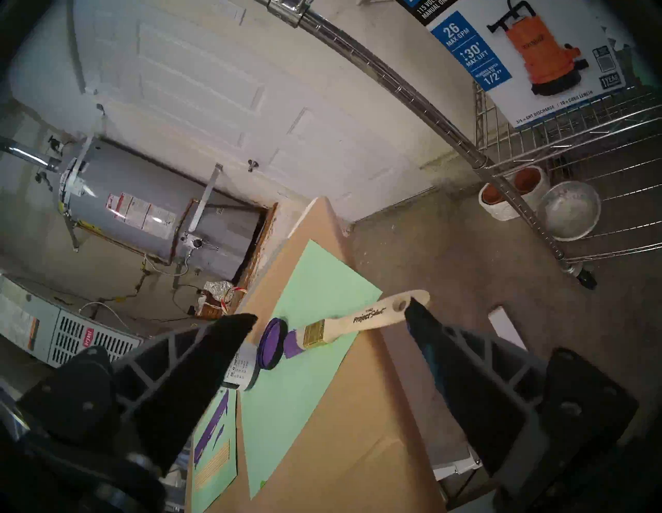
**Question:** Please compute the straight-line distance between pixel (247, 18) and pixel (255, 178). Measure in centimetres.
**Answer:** 105.9 cm

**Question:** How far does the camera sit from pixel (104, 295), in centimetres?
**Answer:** 174.1 cm

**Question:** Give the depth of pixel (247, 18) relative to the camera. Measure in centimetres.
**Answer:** 69.2 cm

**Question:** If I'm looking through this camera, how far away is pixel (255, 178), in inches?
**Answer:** 66.5 in

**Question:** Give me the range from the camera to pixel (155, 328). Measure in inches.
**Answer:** 68.9 in

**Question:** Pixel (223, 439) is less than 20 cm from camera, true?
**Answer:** No

